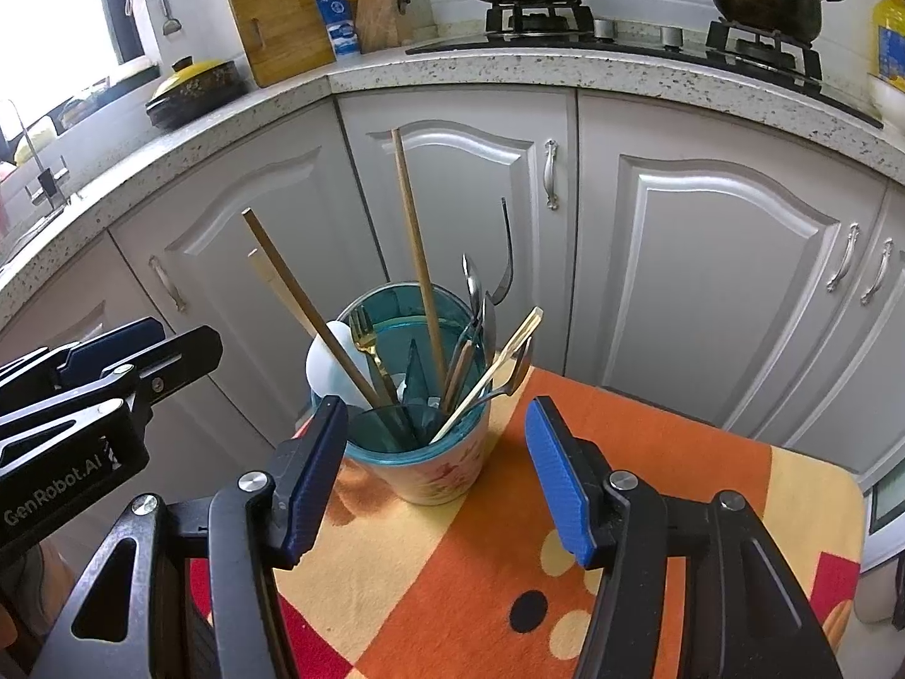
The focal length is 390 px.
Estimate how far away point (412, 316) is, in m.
0.29
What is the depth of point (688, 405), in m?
0.62
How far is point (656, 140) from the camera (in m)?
0.39
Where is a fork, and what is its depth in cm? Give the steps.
Location: (362, 332)
Edges: (354, 309), (386, 396)
Size in the image = √((386 − 354)² + (396 − 309)²) = 93 px
True size ≈ 6.7 cm
Depth = focal length × true size / size in the image = 390 × 6.7 / 93 = 28.1 cm
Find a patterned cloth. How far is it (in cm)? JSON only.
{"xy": [471, 586], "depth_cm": 23.6}
